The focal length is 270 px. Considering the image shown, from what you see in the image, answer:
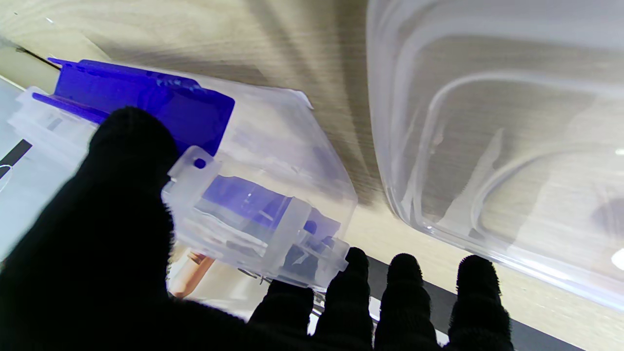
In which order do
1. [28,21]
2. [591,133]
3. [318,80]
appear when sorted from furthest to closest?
[28,21], [318,80], [591,133]

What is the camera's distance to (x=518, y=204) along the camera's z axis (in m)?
0.104

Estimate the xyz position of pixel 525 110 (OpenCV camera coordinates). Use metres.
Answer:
(0.052, -0.017, 0.066)

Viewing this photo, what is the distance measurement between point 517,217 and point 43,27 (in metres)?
0.336

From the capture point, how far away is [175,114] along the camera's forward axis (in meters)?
0.104

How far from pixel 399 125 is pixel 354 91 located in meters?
0.020

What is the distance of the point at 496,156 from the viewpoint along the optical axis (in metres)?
0.086

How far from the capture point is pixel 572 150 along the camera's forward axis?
71 mm

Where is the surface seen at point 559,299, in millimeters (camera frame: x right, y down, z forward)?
(176, 90, 192)

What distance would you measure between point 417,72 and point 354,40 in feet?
0.064

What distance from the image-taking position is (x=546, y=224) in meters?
0.107

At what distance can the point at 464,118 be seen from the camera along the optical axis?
3.02 inches

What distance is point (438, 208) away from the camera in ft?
0.469

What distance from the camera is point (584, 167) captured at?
7.4 cm

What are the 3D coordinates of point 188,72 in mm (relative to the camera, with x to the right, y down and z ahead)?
(-71, -57, 145)

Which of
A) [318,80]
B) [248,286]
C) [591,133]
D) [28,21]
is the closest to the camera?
[591,133]

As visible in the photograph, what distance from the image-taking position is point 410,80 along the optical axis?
0.074m

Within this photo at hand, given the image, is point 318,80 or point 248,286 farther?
point 248,286

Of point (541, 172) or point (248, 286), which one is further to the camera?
point (248, 286)

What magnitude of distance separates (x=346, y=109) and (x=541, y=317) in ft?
0.987

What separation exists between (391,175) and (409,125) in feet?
0.155

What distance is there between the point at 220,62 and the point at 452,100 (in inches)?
3.86

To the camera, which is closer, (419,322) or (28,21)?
(419,322)
